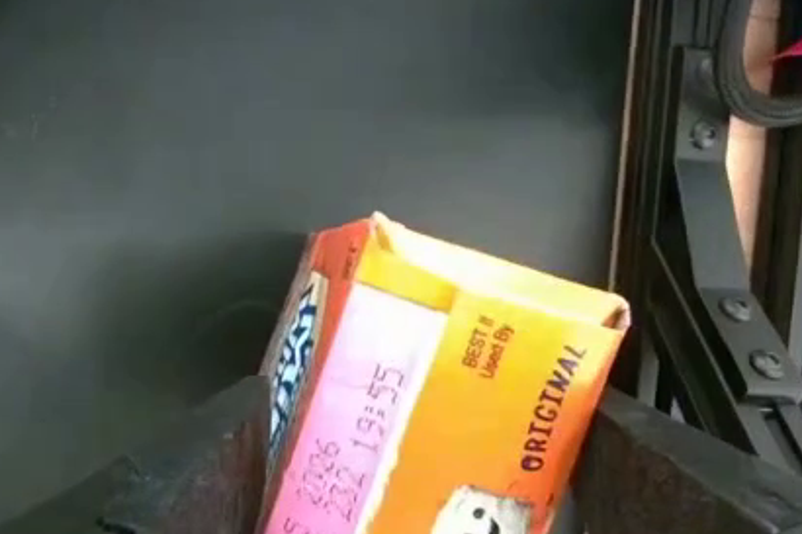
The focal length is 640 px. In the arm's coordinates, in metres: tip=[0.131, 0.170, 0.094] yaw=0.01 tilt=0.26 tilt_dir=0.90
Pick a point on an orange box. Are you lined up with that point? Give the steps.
Orange box: pixel (421, 472)
Spot straight below the gripper: (429, 408)
Offset right in the picture: about -0.007 m
Offset up in the picture: about -0.002 m
Picture right, in the arm's axes = (cos(yaw), sin(yaw)) = (cos(0.01), sin(0.01)) = (1.000, 0.010)
Picture up, in the arm's axes = (-sin(yaw), cos(yaw)) = (-0.010, 1.000)
Move = offset right * picture right + offset up * picture up = -0.007 * (1.000, 0.010) + (-0.002) * (-0.010, 1.000) = (-0.007, -0.002) m
New position = tip + move = (0.131, 0.170) + (-0.007, -0.002) = (0.124, 0.168) m
Length of the move = sqrt((-0.007)^2 + (-0.002)^2) = 0.007 m
Lined up (within 0.02 m)? 0.007 < 0.02, so yes
